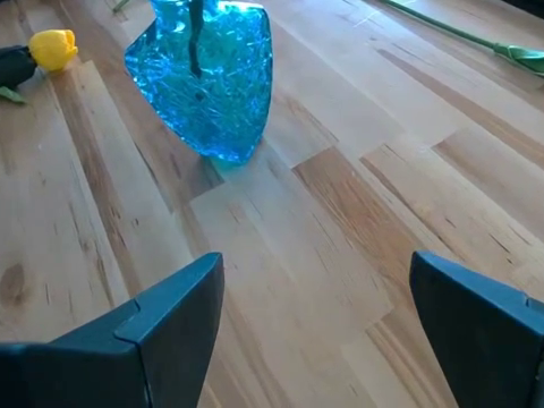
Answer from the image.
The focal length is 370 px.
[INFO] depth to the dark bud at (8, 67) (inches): 14.0
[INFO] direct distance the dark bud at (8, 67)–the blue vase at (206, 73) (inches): 10.4
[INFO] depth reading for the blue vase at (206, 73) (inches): 8.2
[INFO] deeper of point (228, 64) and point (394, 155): point (394, 155)
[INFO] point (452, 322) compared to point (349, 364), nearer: point (452, 322)
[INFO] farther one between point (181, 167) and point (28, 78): point (28, 78)
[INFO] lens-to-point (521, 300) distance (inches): 2.8
